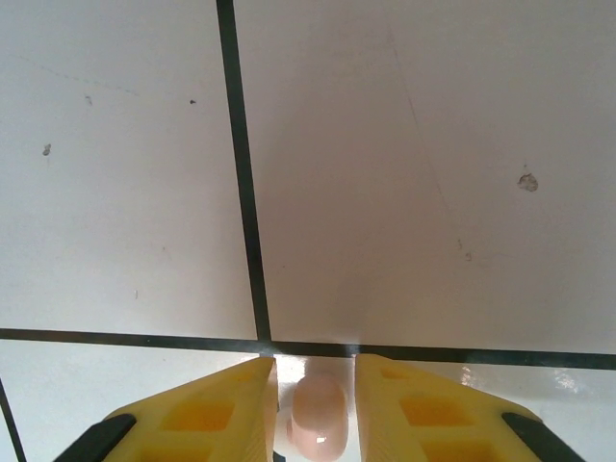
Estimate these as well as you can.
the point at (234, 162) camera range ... 3.6 inches.
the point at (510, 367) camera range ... 3.5 inches.
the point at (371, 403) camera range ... 2.8 inches.
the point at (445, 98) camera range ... 3.1 inches.
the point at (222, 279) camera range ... 3.9 inches.
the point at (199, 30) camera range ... 3.3 inches.
